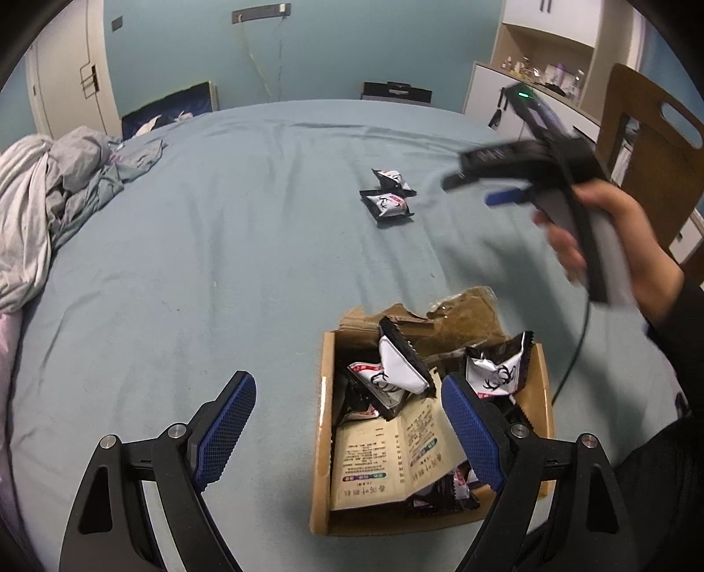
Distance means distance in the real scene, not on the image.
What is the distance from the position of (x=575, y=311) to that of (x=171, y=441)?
17.72 inches

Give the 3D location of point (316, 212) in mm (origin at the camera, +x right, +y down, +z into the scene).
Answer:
(-44, -119, 351)

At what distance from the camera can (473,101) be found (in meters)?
1.312

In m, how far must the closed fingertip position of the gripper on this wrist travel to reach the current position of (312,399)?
0.104

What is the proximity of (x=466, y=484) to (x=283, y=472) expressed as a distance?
0.457ft

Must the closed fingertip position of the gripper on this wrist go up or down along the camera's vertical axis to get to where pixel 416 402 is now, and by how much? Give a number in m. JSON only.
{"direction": "down", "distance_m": 0.031}

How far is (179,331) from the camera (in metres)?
0.239

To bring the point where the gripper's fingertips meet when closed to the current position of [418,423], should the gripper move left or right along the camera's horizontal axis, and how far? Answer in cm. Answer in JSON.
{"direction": "right", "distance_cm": 4.2}

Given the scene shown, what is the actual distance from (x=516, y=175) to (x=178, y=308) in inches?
13.52

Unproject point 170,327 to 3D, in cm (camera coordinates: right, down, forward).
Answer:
(-18.7, 2.8, 24.0)

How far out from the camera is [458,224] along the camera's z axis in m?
0.367

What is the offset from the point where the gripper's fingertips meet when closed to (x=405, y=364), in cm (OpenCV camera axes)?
(3.2, 0.1, 2.0)

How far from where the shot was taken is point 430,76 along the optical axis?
1.235 m

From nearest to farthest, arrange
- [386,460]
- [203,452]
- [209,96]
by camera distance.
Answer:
[203,452]
[386,460]
[209,96]

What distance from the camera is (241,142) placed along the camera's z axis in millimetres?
481

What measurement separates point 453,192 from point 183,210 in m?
0.440

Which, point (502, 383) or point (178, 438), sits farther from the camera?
point (502, 383)

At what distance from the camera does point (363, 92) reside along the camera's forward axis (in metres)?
1.238

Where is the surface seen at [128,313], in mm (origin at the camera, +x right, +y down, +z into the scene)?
(-258, 14, 242)

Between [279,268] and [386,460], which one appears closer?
[386,460]

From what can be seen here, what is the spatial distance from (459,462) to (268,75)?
1.810m

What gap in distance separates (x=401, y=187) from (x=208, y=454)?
15.41 inches

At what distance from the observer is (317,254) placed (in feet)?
1.014

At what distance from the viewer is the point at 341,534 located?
0.367ft

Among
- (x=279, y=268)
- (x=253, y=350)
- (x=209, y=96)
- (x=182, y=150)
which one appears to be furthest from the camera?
(x=209, y=96)

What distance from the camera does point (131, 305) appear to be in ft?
0.815

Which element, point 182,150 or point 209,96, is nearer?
point 182,150
